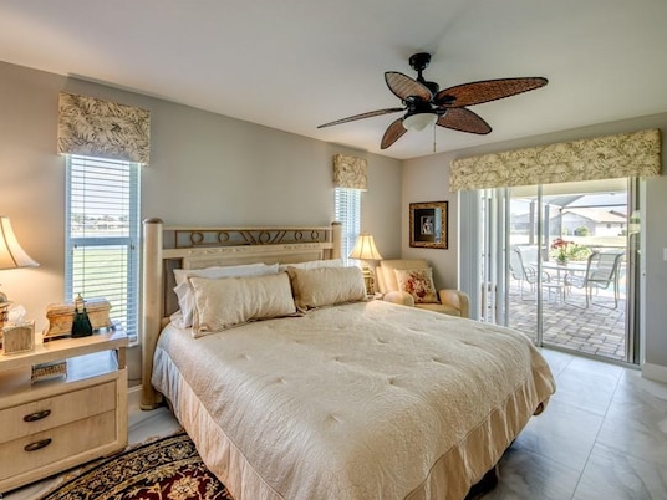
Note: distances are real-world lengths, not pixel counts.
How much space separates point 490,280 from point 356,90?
315 cm

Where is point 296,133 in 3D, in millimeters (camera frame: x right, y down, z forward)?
(-414, -1282, 3648)

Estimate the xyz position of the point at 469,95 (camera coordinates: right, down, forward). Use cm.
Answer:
(74, -85, 187)

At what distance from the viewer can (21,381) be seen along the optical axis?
1.78 metres

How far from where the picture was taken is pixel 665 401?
114 inches

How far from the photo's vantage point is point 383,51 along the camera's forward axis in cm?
202

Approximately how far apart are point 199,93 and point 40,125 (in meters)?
1.10

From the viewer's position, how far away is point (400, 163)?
500cm

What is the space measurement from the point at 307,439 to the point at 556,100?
317 cm

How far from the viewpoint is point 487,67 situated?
2242 millimetres

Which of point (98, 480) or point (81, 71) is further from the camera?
point (81, 71)

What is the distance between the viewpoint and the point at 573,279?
4169 mm

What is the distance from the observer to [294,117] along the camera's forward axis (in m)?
3.13

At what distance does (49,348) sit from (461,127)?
2956 mm

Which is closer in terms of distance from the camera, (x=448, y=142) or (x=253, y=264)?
(x=253, y=264)

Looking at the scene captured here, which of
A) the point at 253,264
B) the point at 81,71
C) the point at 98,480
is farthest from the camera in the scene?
the point at 253,264

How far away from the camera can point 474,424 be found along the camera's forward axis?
1.61 meters

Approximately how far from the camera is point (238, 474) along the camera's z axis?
4.72 ft

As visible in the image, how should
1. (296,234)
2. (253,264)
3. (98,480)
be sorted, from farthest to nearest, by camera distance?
(296,234) > (253,264) > (98,480)

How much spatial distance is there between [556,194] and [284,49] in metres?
3.65

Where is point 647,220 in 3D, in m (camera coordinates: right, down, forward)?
(2.96, -0.28, 3.32)

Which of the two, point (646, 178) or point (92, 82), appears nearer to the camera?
point (92, 82)

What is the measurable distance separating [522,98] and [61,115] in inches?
136
